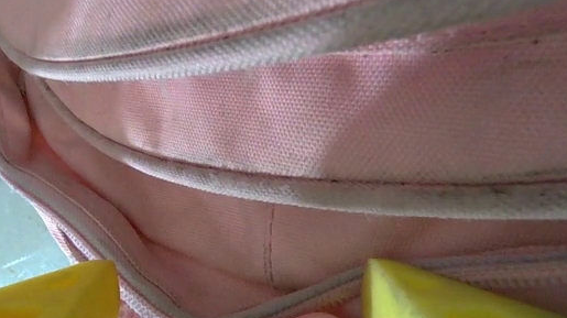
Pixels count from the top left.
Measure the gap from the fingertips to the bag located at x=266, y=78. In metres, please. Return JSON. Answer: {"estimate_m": 0.045}
